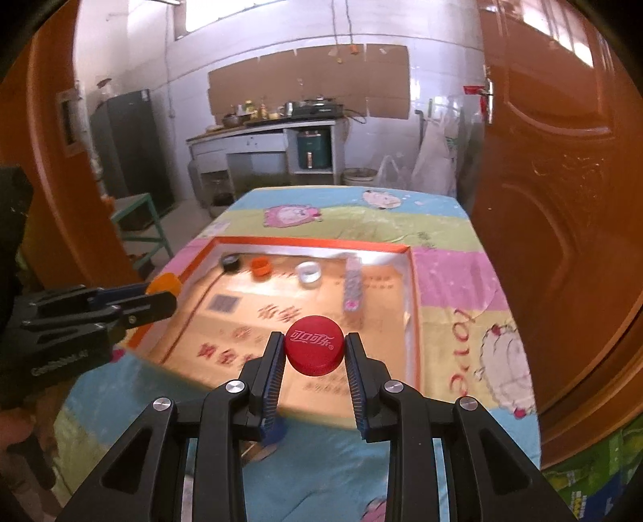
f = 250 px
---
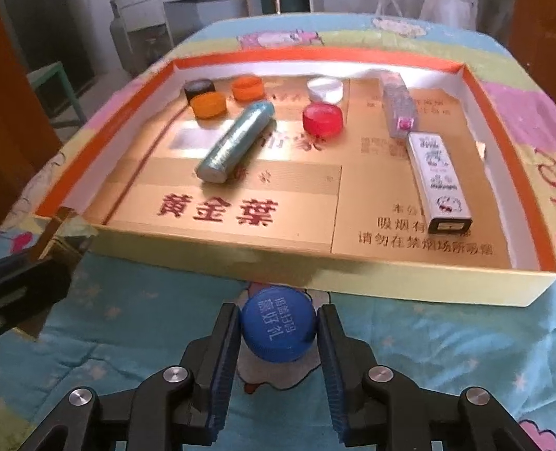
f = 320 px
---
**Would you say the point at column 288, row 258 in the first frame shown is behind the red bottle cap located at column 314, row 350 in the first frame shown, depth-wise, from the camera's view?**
yes

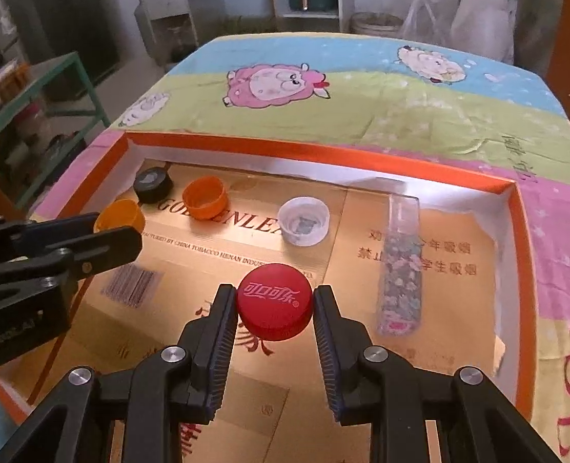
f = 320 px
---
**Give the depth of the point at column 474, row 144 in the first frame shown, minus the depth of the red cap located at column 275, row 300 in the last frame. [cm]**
101.3 cm

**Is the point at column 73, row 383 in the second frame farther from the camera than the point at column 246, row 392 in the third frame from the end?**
yes

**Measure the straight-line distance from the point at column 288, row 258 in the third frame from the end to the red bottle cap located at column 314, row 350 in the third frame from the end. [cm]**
25.6 cm

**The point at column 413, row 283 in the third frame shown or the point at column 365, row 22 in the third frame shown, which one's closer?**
the point at column 413, row 283 in the third frame shown

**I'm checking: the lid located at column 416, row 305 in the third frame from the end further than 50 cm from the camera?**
no

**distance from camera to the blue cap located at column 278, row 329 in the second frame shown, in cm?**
11.2 cm

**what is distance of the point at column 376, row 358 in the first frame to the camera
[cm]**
22.4 cm

